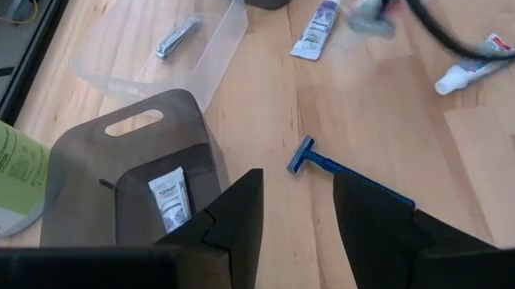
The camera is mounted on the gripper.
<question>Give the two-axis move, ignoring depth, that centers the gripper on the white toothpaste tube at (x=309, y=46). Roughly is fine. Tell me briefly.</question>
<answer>The move is 35 mm right and 17 mm up.</answer>
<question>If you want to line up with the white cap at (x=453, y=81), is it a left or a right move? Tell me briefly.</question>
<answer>The white cap at (x=453, y=81)? right.</answer>
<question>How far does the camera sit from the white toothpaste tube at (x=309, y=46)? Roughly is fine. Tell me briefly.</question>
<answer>Approximately 387 mm.</answer>
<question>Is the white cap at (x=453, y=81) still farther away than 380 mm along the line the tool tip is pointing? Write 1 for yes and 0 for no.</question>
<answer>0</answer>
